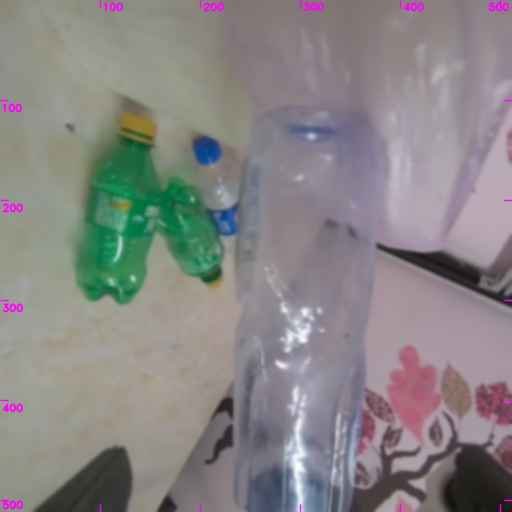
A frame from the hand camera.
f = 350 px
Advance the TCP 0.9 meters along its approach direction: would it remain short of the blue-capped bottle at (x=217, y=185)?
No.

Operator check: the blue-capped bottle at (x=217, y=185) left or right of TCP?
left

